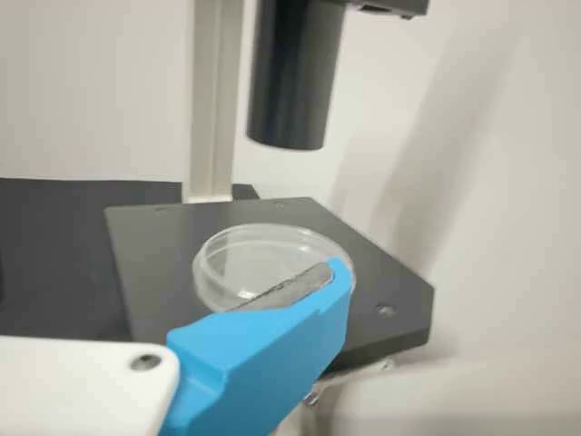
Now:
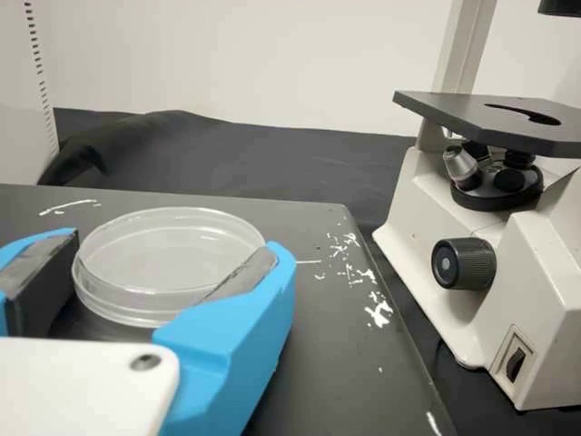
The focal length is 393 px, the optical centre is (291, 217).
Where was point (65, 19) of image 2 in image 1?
out of view
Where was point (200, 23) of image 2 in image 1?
out of view
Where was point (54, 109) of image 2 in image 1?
out of view
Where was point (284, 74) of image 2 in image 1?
[50, 121]
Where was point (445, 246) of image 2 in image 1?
out of view
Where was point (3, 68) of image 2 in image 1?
out of view
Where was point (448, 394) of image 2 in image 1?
out of view
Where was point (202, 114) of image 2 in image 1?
out of view
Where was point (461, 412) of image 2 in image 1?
out of view
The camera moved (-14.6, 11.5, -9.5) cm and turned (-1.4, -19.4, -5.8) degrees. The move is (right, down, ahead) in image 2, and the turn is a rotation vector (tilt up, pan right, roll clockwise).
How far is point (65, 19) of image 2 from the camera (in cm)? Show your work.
Same point in image 1: out of view, so can't triangulate
Depth by eye ~ 96.3 cm
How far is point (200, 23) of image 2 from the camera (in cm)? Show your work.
Same point in image 1: out of view, so can't triangulate
Depth by eye ~ 94.4 cm
